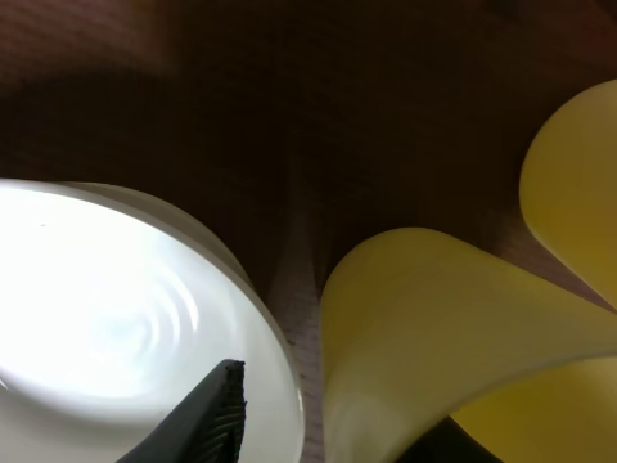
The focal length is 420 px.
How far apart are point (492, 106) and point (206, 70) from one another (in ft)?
0.282

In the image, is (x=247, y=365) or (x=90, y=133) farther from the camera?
(x=247, y=365)

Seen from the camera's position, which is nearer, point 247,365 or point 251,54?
point 251,54

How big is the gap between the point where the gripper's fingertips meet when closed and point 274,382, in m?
0.026

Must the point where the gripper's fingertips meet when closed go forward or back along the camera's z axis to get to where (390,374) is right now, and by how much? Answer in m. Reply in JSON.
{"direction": "back", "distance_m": 0.024}

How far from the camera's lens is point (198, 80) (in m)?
0.116

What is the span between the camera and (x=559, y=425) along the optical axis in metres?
0.108

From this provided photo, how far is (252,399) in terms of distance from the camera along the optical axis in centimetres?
13.3

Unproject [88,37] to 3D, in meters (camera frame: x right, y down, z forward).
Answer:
(-0.059, -0.052, 0.109)

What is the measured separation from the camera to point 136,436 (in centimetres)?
14.8

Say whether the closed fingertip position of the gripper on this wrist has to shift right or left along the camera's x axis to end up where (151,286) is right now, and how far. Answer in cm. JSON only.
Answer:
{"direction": "left", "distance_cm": 4.7}

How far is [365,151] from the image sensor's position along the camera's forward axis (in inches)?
5.05

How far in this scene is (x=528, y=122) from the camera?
0.430 ft

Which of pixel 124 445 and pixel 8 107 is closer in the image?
pixel 8 107

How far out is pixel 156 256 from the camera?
0.420 ft

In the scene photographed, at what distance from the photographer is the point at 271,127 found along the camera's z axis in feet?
0.403

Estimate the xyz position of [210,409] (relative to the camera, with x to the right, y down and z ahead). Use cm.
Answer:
(-1.6, 2.9, 6.8)

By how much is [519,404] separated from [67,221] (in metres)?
0.139

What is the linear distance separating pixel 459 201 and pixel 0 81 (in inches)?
5.47

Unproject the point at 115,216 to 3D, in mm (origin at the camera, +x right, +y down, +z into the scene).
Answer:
(-57, -4, 121)

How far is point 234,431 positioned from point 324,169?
0.253 ft

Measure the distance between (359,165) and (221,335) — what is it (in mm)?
72

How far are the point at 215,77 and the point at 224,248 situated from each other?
50 millimetres

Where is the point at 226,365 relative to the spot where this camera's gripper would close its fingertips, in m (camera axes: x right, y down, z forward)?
(-0.014, -0.006, -0.007)

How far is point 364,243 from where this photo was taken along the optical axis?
0.135m
